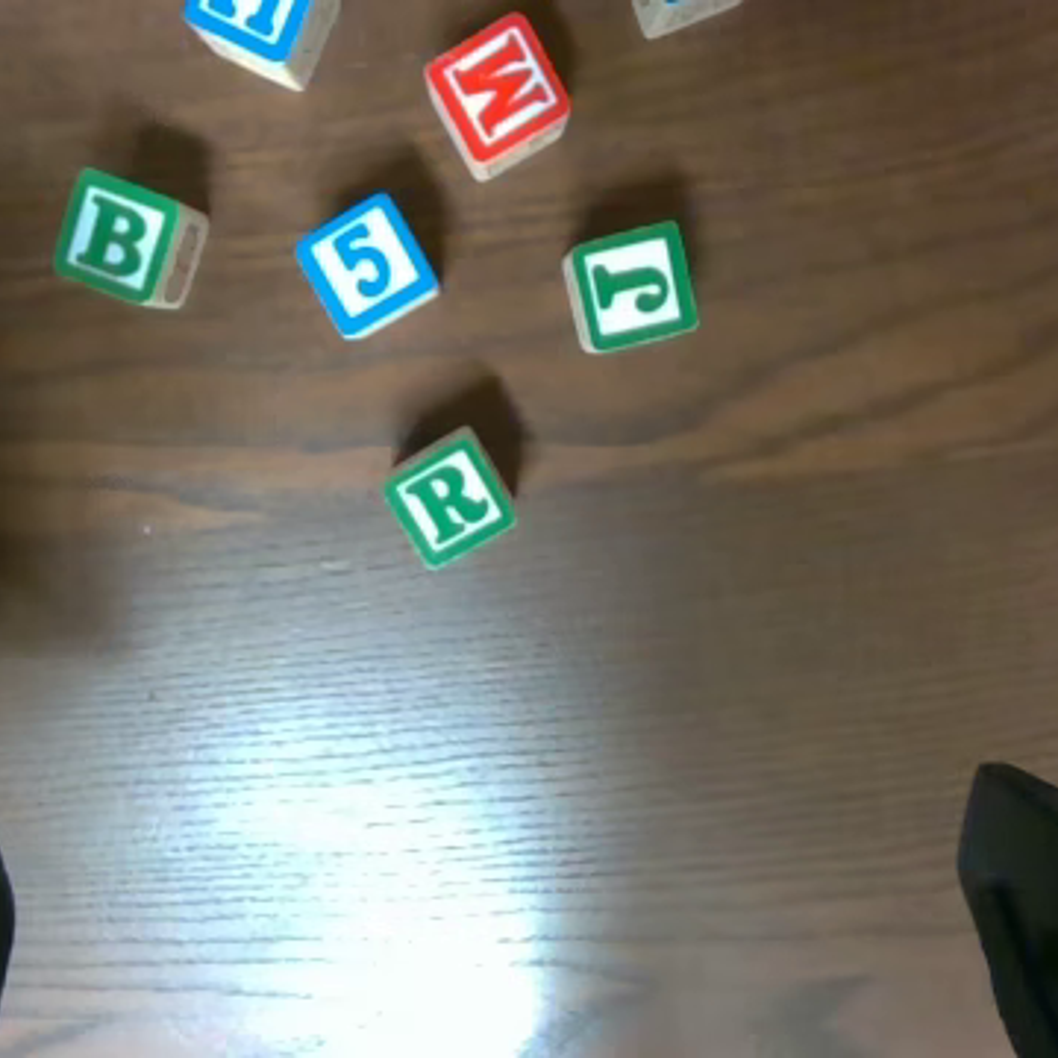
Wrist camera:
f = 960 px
After the wrist spins the camera 360 degrees about its viewing axis, where does the blue-lettered cube at <360, 254> appear, right or left? -> left
Would the blue-lettered cube at <360, 254> mostly fit inside a crop of the image's right half? -> no
